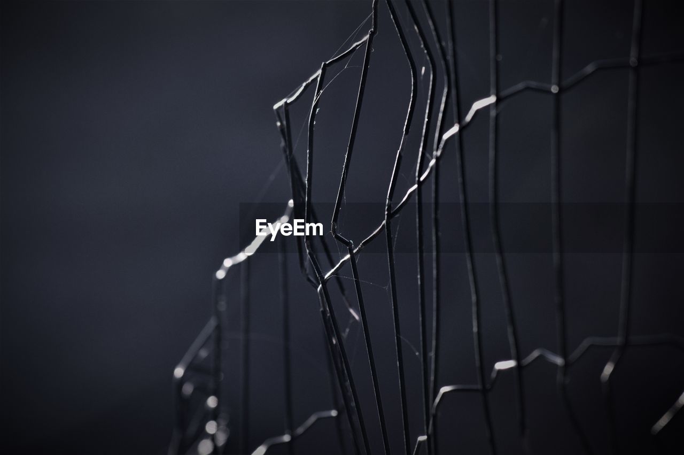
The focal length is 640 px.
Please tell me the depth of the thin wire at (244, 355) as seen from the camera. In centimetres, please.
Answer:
49.3 centimetres
